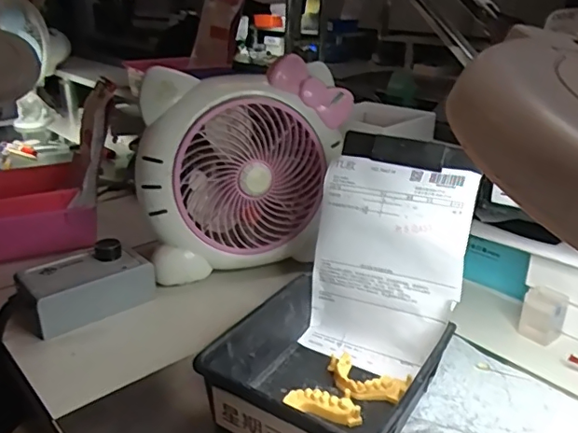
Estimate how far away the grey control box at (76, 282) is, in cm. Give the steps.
Edges: (24, 311), (150, 262)
True size ≈ 15.1 cm
Size in the image = √((150 − 24)² + (311 − 262)²) = 135 px
Focal length ≈ 540 px
Distance = focal length × true size / size in the image = 540 × 15.1 / 135 = 60.4 cm
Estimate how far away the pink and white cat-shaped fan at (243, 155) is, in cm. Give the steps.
Edges: (167, 68), (167, 286)
True size ≈ 27.3 cm
Size in the image = 286 − 68 = 218 px
Distance = focal length × true size / size in the image = 540 × 27.3 / 218 = 67.6 cm
